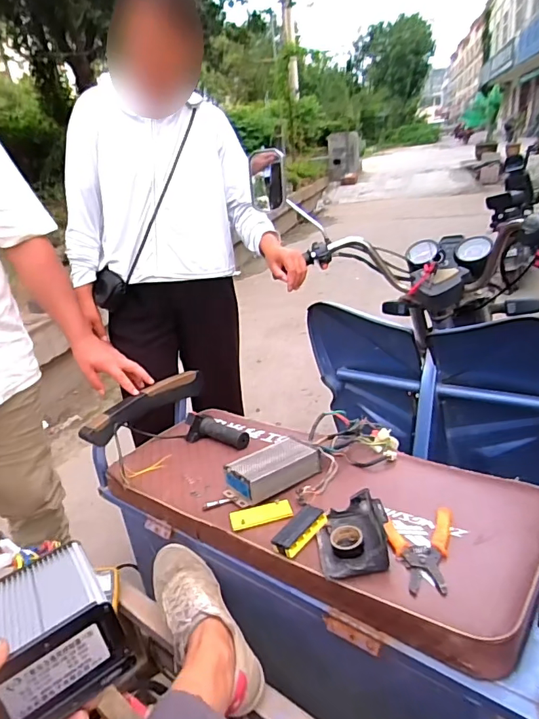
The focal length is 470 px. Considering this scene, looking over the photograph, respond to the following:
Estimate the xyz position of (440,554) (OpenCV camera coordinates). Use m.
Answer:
(0.219, 0.249, 0.603)

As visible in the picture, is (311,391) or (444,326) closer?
(444,326)

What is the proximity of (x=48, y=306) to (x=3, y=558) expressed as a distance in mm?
639

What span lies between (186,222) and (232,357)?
1.362 ft

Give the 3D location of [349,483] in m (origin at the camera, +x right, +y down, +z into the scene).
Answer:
(0.134, 0.208, 0.794)

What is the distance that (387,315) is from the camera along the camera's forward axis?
1.424 metres

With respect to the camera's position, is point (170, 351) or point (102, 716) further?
point (170, 351)

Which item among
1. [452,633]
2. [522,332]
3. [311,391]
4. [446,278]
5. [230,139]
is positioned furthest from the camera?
[311,391]

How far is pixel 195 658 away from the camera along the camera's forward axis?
60.2cm

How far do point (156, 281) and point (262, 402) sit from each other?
1389 millimetres

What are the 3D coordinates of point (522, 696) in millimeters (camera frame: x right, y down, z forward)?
(264, 350, 490)

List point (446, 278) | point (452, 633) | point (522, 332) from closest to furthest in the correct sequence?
point (452, 633), point (522, 332), point (446, 278)

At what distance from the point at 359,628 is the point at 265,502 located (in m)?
0.235

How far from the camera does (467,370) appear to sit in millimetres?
1128

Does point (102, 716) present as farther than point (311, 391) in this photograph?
No

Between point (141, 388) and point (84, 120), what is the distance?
68.9 centimetres

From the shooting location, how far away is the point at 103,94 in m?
1.128

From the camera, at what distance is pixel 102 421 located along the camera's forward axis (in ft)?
3.129

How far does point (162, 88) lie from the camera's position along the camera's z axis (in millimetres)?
1175

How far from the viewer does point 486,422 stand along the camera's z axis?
1165mm

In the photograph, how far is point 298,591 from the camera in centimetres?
65.7

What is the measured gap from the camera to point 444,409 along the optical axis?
1.243 meters

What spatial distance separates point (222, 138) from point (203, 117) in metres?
0.069
